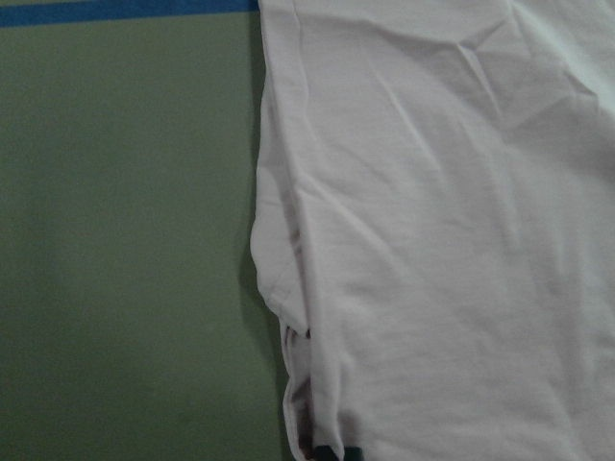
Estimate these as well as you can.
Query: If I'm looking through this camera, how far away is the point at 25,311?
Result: 161 mm
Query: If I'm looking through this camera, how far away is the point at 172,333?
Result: 163 mm
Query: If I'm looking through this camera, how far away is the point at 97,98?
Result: 183 mm
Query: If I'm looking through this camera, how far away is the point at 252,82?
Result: 188 mm
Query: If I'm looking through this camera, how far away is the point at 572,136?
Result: 194 mm
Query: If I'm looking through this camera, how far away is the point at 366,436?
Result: 157 mm
